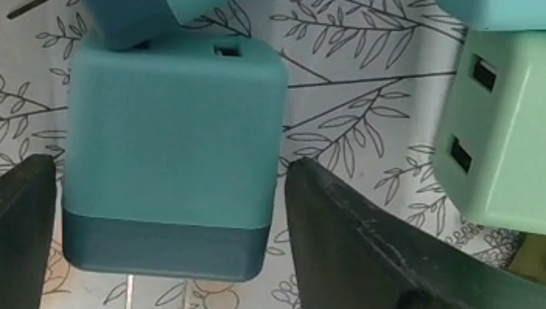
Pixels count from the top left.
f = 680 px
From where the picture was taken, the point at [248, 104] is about 4.7 inches away.
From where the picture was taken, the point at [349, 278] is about 4.0 inches away.
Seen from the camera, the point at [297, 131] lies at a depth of 6.1 inches.
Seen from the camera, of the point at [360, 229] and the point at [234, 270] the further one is the point at [234, 270].
